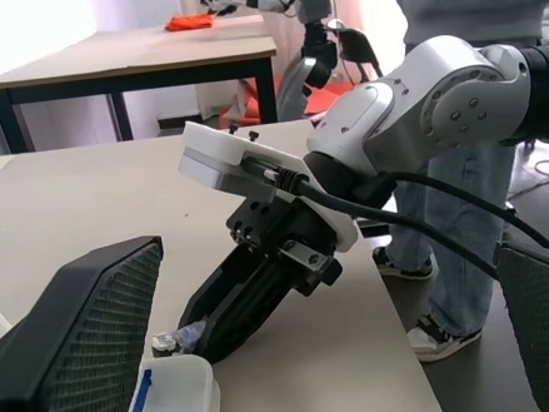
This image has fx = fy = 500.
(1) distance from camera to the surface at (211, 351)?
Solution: About 26.6cm
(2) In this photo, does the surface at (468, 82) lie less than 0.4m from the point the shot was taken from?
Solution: Yes
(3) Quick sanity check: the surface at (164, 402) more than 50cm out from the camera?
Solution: No
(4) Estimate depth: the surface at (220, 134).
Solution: About 23.1cm
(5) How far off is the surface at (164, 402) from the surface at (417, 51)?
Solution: About 23.4cm
